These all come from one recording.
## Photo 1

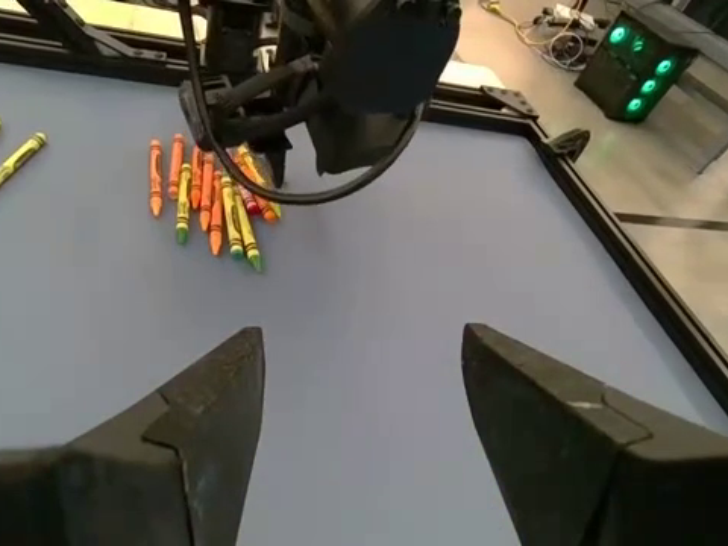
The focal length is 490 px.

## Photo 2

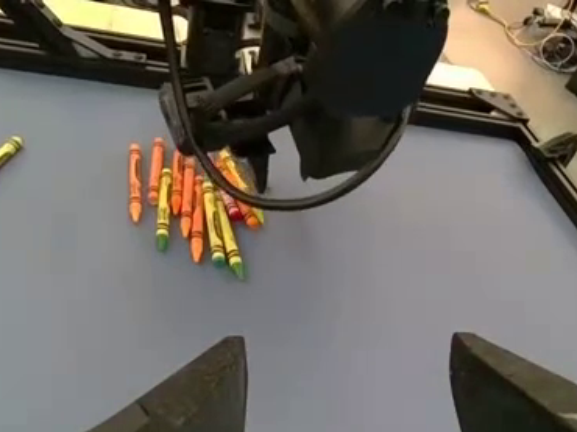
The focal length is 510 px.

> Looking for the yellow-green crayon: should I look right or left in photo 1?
left
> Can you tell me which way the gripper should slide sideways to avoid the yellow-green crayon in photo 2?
right
